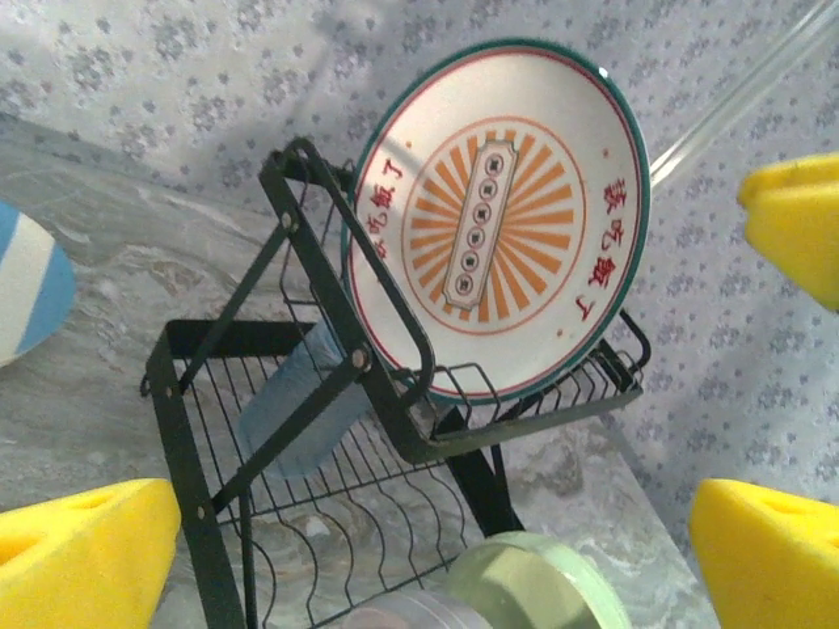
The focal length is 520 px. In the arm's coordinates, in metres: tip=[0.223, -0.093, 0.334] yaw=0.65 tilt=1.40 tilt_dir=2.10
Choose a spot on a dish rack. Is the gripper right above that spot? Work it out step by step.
Dish rack: at (409, 490)
Spot straight below the gripper: below the image
Offset right in the image ~ 0.193 m
Offset up in the image ~ 0.249 m
Image right, in the arm's axes = (cos(yaw), sin(yaw)) = (cos(0.65), sin(0.65)) = (0.796, 0.605)
Image up, in the arm's axes = (-sin(yaw), cos(yaw)) = (-0.605, 0.796)
Move = offset right * image right + offset up * image up = 0.193 * (0.796, 0.605) + 0.249 * (-0.605, 0.796) = (0.003, 0.315) m
New position = tip + move = (0.223, -0.093) + (0.003, 0.315) = (0.226, 0.222) m
Length of the move = sqrt(0.003**2 + 0.315**2) = 0.315 m
Lined up (within 0.02 m)? 0.315 >= 0.02, so no
